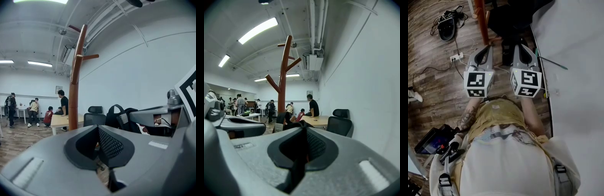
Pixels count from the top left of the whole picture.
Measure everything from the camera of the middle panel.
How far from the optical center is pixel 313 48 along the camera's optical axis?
135.5 cm

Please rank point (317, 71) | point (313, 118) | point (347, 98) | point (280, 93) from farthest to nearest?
point (317, 71) > point (313, 118) > point (347, 98) > point (280, 93)

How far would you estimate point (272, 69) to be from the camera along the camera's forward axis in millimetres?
3311

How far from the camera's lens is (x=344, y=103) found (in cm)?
95.4

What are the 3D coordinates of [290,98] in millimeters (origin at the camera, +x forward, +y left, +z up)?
(4478, 944, -45)

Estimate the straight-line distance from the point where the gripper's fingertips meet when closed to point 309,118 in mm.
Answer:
1916

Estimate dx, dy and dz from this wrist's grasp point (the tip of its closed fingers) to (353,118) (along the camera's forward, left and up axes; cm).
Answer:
(57.5, -79.1, -27.4)

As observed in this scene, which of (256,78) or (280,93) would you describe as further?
(256,78)

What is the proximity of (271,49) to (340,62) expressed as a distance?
106.57 inches

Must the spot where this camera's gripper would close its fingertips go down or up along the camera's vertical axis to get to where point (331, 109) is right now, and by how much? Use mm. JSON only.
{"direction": "down", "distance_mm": 317}

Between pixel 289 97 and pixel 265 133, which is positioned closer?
pixel 265 133

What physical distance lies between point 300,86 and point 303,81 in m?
0.451

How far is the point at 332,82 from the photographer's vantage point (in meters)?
1.587

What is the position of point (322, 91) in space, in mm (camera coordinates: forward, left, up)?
(2868, -1080, 330)

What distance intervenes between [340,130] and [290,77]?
418.4 centimetres

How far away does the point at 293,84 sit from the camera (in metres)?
4.502

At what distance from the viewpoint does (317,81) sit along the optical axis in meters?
4.332

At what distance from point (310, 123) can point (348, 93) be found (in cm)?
106.7

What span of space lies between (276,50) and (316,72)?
254.0cm

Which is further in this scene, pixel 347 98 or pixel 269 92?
pixel 269 92

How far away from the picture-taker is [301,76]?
3.919m

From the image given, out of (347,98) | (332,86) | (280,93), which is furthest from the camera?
(332,86)

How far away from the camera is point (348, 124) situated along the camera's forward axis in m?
0.669

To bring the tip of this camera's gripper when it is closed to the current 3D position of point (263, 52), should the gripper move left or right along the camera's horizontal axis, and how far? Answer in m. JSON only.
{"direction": "left", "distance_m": 1.787}

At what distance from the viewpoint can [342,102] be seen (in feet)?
3.464

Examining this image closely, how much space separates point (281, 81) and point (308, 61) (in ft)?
7.690

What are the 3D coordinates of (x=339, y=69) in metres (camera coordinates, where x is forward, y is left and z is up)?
(1.114, -0.873, 0.672)
